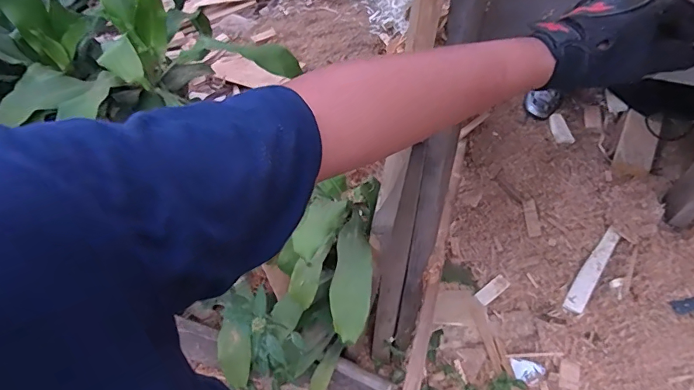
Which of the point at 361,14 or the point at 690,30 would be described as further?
the point at 361,14

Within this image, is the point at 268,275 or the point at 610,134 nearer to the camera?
the point at 268,275

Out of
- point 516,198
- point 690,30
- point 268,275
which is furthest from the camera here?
point 516,198

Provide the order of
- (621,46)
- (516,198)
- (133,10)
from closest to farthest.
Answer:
(621,46) < (133,10) < (516,198)

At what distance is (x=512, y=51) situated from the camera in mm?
396

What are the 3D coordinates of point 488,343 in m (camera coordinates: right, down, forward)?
(0.381, 0.400, 1.236)

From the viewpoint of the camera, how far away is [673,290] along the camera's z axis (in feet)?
3.750

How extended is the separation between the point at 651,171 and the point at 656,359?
1.589 feet

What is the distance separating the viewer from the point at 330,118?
14.89 inches

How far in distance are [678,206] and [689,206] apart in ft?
0.074

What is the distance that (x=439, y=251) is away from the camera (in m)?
1.006

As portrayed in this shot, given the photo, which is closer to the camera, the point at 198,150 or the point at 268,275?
the point at 198,150

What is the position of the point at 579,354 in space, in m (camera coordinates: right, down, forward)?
(0.617, 0.422, 1.214)

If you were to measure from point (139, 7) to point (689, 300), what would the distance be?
1.424 metres

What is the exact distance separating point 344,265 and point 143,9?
0.661 meters

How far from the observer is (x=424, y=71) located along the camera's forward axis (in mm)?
389

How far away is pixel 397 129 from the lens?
1.337 ft

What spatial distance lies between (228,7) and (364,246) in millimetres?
1419

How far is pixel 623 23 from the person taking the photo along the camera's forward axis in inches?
15.55

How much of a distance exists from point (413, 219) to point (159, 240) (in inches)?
26.57

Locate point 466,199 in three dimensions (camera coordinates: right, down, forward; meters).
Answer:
(0.347, 0.013, 1.331)

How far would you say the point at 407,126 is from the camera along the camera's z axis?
40.9 cm

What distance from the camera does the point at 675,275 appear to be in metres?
1.153
